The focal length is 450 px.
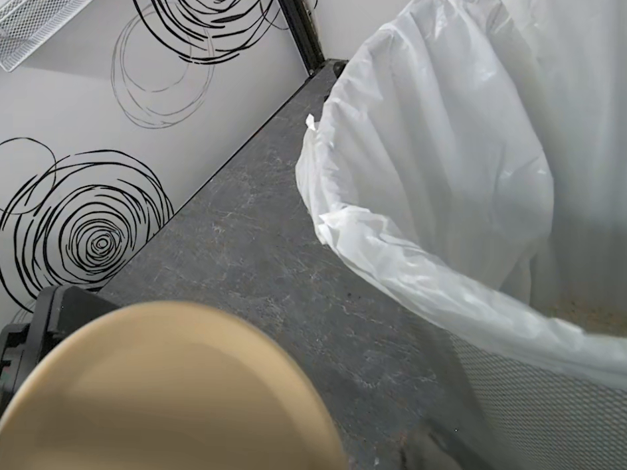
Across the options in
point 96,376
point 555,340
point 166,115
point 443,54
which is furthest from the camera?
point 166,115

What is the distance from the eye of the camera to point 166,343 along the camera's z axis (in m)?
0.101

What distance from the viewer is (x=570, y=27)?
31.9 cm

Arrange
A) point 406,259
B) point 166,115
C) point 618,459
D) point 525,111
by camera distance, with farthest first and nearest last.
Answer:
point 166,115
point 525,111
point 618,459
point 406,259

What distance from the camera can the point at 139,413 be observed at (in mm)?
93

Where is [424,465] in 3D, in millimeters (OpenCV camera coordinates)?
(20, 42, 101)

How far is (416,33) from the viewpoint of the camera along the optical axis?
1.025 ft

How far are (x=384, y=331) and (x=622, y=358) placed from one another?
1.160ft

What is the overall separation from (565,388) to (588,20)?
0.717ft

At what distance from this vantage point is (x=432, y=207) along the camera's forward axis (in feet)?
1.172

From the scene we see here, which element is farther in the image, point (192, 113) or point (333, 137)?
point (192, 113)

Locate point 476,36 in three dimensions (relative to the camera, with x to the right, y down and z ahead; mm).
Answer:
(102, -123, 320)

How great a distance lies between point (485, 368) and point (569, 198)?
199mm

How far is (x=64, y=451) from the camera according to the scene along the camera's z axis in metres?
0.086

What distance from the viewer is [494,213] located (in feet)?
1.228

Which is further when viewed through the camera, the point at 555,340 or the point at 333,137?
the point at 333,137

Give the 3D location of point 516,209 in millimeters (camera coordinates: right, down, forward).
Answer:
(140, -20, 377)

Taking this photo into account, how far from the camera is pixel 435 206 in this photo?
35.8 cm

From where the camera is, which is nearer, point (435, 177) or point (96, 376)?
point (96, 376)

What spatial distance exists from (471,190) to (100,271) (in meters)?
0.643

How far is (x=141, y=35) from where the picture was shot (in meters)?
0.664

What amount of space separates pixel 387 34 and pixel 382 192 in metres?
0.102

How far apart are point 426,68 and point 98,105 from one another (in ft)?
1.787
